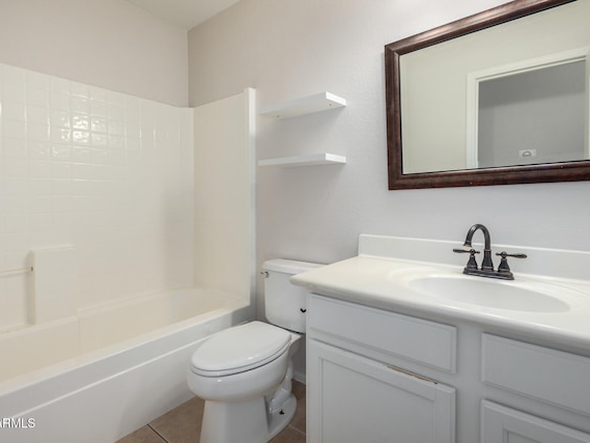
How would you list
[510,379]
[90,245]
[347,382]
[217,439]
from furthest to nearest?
[90,245], [217,439], [347,382], [510,379]

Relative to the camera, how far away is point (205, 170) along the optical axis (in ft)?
7.85

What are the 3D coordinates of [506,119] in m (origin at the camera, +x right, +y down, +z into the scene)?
(0.79, -0.38, 1.20)

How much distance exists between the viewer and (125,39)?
7.23ft

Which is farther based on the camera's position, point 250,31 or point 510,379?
point 250,31

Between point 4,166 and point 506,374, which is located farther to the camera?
point 4,166

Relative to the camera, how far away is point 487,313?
2.53ft

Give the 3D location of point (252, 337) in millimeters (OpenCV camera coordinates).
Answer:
(-201, 547, 1502)

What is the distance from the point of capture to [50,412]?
1.24 metres

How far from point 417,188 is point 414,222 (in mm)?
153

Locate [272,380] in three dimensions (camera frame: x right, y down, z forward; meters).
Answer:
(-0.10, 0.68, 1.36)

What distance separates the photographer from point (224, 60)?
2.27m

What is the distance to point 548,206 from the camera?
3.73 feet

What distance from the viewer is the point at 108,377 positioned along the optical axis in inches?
55.2

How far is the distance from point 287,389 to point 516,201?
138 cm

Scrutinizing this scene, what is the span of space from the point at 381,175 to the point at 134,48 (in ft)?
6.51

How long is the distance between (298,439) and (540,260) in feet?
4.16

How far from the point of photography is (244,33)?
2.13 metres

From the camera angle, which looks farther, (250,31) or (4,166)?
(250,31)

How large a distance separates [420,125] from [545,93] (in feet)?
1.43

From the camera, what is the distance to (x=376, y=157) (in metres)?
1.55

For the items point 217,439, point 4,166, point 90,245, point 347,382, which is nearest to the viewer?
point 347,382

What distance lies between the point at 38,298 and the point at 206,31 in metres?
2.09
